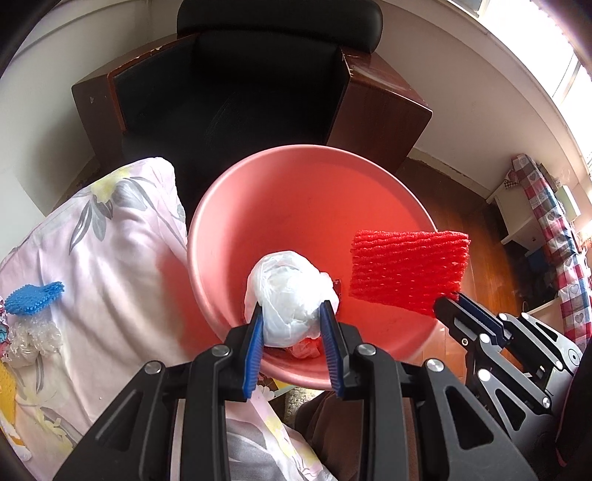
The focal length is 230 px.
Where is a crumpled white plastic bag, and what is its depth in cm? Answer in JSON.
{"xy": [291, 292], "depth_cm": 11.3}
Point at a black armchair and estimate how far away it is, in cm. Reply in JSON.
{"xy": [237, 93], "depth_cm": 56.8}
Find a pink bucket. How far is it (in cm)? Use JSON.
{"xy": [296, 207], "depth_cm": 29.1}
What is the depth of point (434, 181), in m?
1.13
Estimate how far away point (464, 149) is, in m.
1.00
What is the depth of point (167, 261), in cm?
17.9
